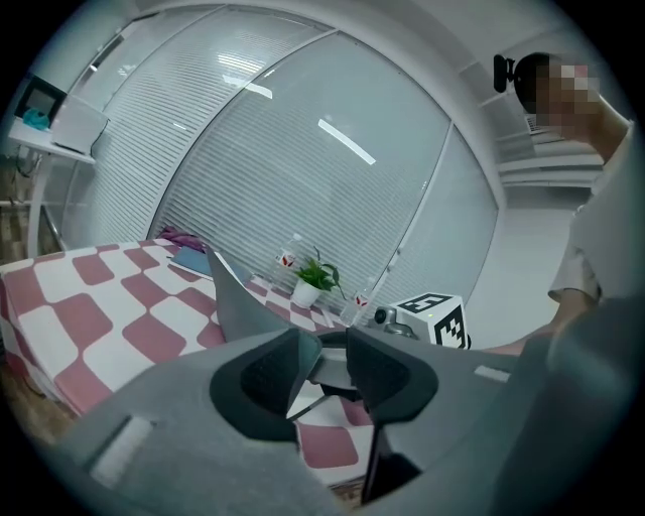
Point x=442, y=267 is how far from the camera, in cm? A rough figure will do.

about 89 cm

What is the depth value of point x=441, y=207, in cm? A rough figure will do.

about 81 cm

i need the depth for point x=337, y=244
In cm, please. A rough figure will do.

about 68 cm

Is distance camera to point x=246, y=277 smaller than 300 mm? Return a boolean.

false

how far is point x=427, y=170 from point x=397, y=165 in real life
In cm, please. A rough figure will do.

about 25 cm

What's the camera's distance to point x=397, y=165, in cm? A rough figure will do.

about 69 cm

